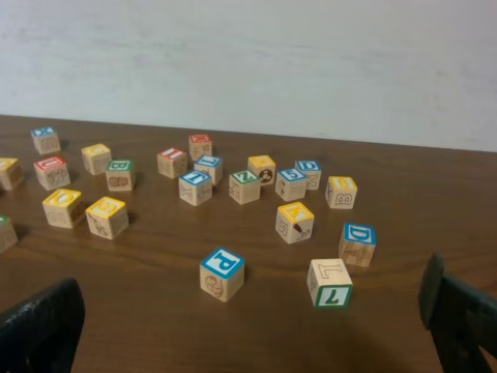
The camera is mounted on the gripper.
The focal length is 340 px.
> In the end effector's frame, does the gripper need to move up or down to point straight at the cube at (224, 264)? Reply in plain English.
In the gripper's frame, the vertical direction toward the cube at (224, 264) is down.
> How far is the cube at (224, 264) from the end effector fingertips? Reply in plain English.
The cube at (224, 264) is located 8.0 inches from the end effector's fingertips.
